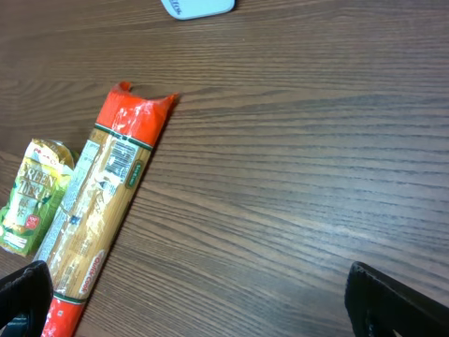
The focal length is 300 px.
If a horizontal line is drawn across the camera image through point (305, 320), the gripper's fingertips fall above it.
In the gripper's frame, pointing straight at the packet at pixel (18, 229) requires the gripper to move down.
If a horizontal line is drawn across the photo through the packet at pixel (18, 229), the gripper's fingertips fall below it.
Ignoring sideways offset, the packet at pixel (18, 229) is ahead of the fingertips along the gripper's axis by 8in.
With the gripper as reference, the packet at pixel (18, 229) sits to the left.
